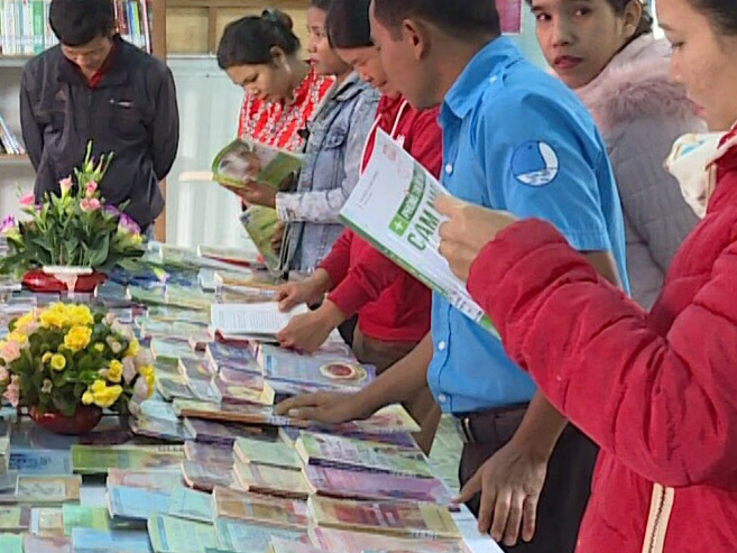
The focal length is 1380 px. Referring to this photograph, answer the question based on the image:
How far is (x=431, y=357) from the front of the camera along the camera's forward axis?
7.57 ft

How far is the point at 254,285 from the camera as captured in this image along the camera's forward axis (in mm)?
3946

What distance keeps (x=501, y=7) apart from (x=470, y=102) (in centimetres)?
483

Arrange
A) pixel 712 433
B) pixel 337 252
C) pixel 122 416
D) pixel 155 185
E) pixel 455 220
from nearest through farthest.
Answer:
pixel 712 433, pixel 455 220, pixel 122 416, pixel 337 252, pixel 155 185

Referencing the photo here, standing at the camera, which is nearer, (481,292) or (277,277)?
(481,292)

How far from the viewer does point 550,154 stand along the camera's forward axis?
1933 millimetres

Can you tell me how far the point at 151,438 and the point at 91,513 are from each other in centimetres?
41

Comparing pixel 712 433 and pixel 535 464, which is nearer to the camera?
pixel 712 433

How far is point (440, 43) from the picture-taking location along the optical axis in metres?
2.21

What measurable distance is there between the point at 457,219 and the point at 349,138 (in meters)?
2.45

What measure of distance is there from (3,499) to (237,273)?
225 cm

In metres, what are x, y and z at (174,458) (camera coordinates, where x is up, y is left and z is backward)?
(-0.30, 0.32, -2.24)

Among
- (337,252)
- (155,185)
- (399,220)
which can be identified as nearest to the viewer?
(399,220)

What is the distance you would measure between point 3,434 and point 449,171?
2.84ft

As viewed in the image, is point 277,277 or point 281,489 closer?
point 281,489

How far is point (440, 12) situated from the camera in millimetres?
2190

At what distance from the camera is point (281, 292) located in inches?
137

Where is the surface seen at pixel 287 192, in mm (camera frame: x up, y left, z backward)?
(246, 236, -4042)

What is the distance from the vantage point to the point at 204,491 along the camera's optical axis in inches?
80.7

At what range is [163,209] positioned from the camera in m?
5.63

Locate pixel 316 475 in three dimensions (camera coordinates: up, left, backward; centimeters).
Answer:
(-30, 8, -209)

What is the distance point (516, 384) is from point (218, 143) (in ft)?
16.2

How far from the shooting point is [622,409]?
115 centimetres
